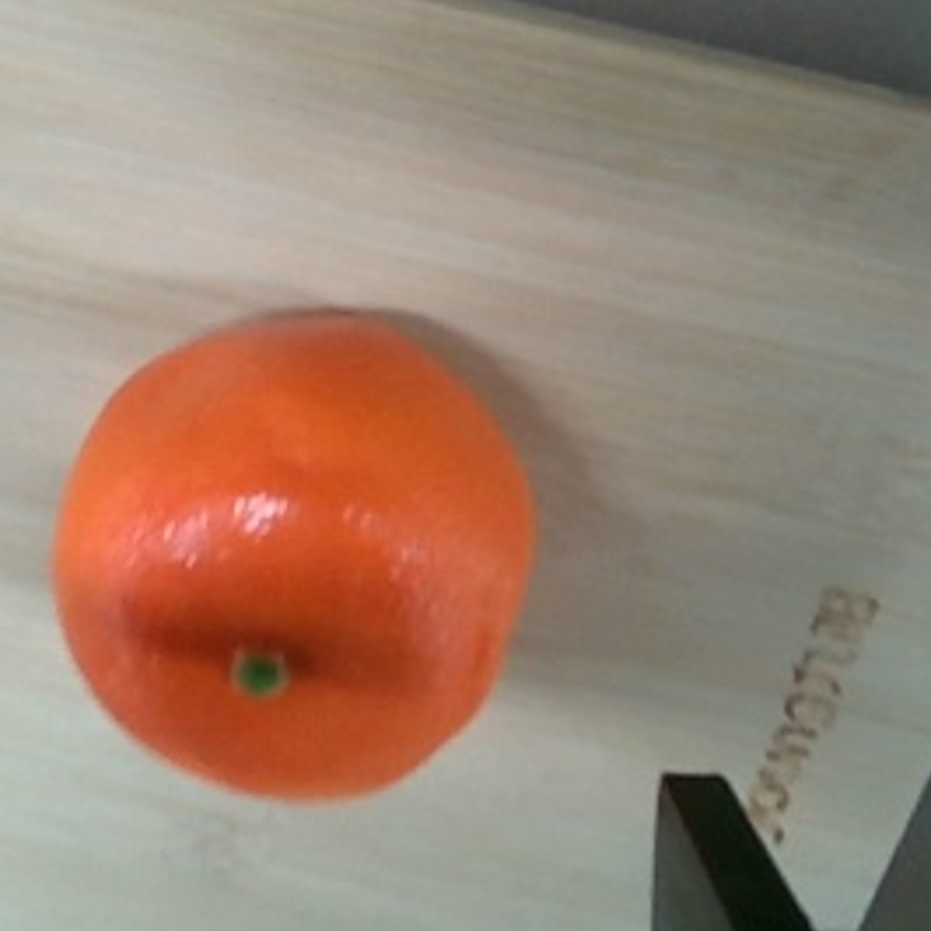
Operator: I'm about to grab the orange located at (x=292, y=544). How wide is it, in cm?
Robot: Approximately 7.3 centimetres.
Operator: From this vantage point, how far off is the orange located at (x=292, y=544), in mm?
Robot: It's 189 millimetres away.
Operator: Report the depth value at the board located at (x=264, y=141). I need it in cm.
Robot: About 22.5 centimetres.
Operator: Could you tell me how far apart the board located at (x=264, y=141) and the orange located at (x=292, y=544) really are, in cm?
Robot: That's roughly 7.1 centimetres.
